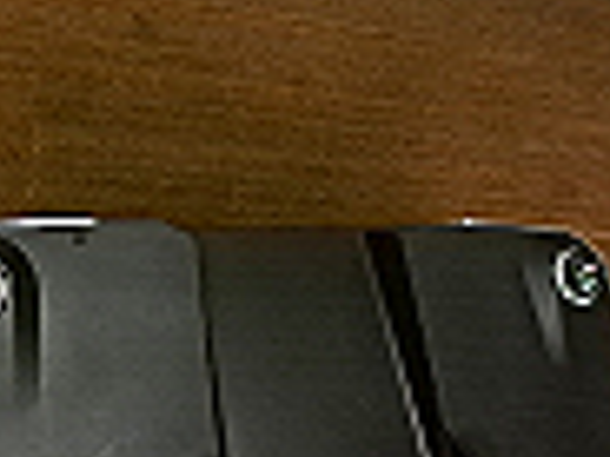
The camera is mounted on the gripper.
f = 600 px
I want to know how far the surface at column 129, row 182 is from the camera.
About 29.7 inches
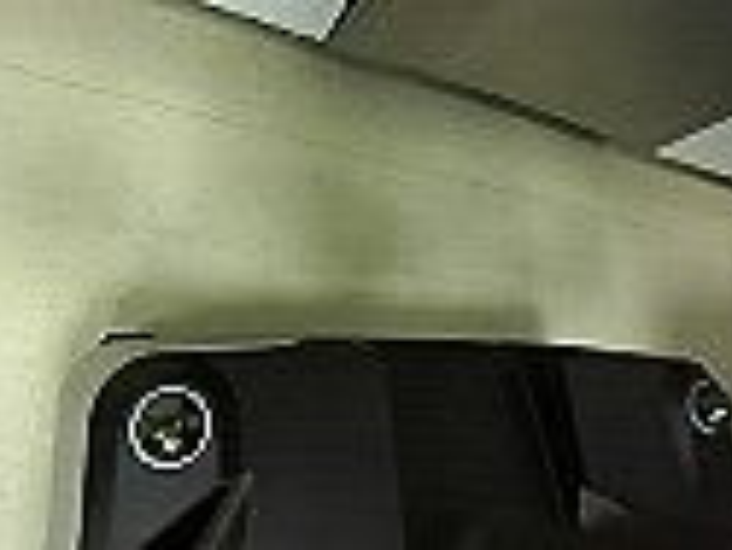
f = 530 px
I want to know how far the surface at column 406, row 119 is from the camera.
About 34.2 inches
